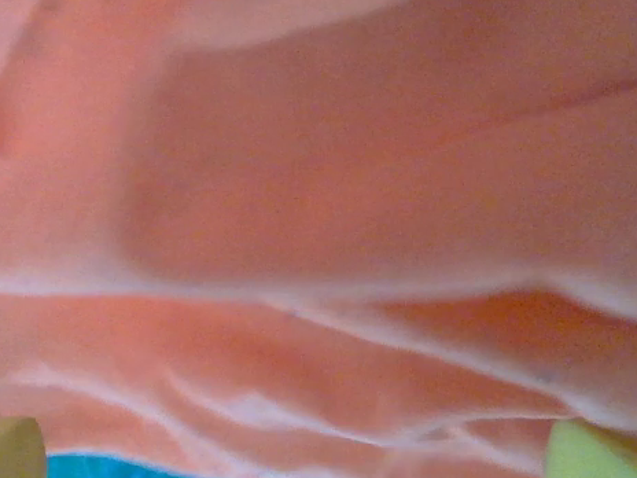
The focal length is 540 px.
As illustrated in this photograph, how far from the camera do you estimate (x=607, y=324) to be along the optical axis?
0.09 meters

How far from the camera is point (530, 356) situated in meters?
0.10

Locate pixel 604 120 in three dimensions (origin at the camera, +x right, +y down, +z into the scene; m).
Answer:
(0.042, -0.017, 0.080)

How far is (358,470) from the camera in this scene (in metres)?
0.15

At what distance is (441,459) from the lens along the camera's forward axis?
0.13 metres

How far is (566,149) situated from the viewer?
8.2 centimetres

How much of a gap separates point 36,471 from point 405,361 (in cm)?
7.7

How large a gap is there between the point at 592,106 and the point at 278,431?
0.12m

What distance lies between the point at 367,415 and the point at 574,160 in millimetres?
74

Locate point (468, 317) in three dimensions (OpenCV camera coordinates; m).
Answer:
(0.028, 0.015, 0.100)

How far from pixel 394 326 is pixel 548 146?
4.4cm

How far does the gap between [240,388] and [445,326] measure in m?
0.07

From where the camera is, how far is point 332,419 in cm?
13.2

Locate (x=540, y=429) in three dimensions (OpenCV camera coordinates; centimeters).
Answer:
(4.5, 3.9, 11.1)

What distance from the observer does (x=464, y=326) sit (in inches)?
3.96

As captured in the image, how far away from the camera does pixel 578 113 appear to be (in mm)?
82

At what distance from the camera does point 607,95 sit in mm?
81
